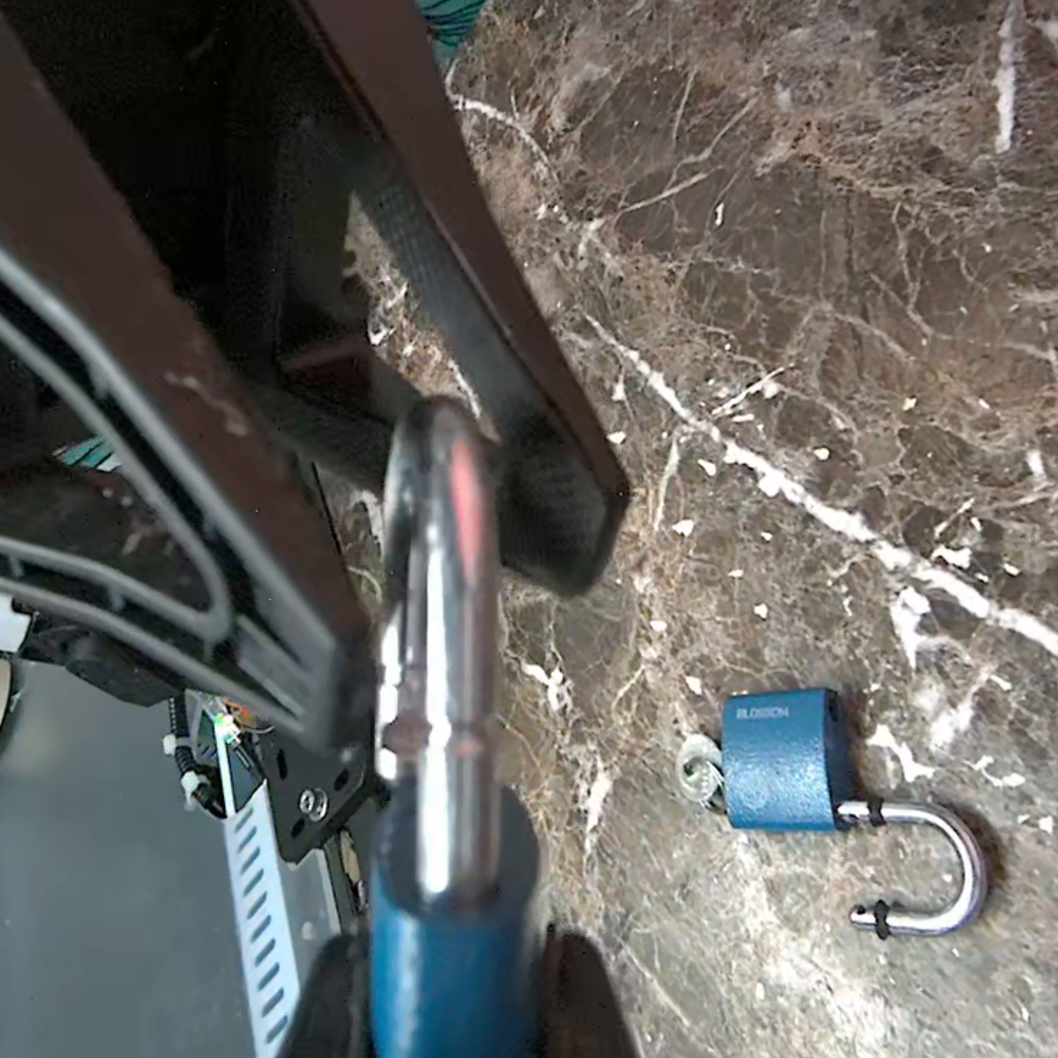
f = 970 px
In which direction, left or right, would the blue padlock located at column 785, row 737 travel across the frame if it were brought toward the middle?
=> left
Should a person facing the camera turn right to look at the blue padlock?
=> no
